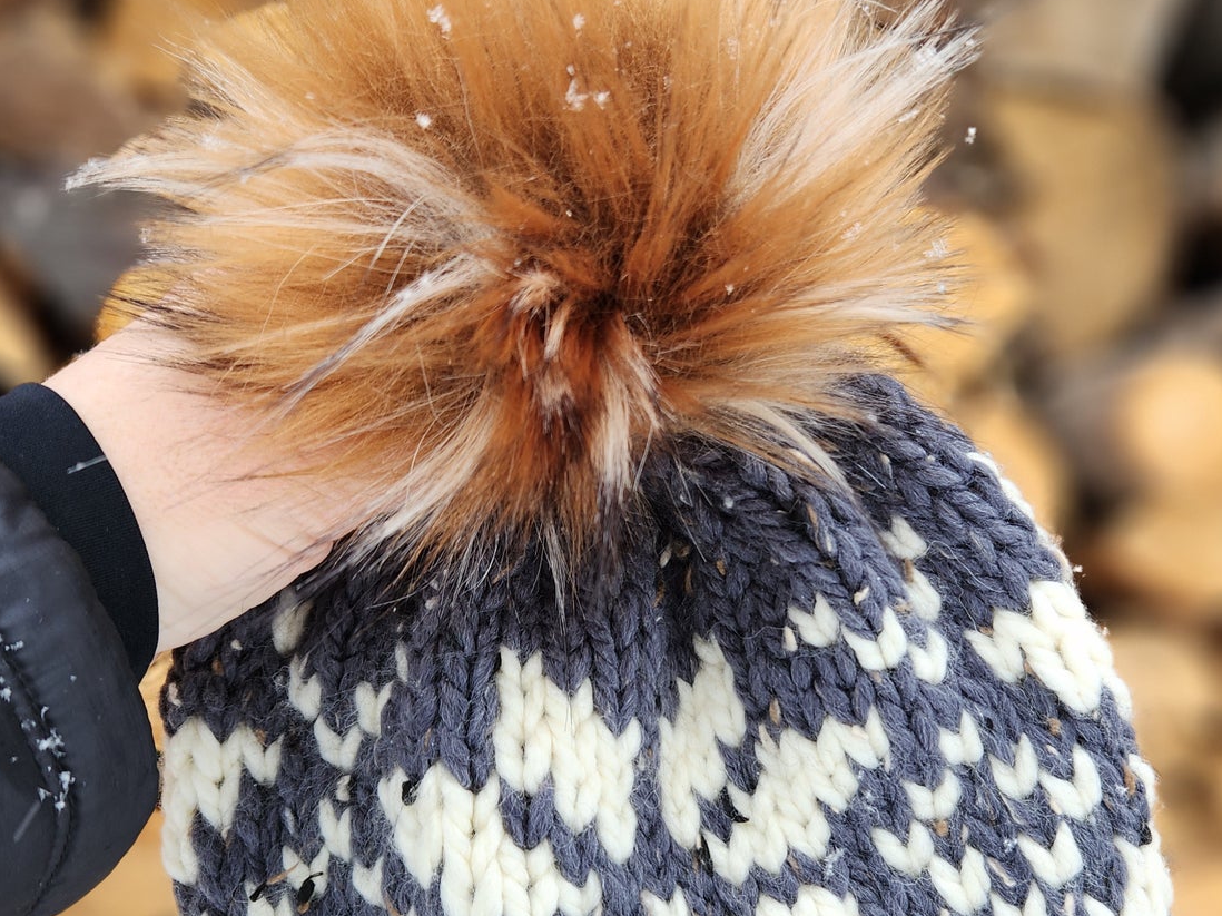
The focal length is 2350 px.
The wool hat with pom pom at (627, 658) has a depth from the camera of 49.3 cm.
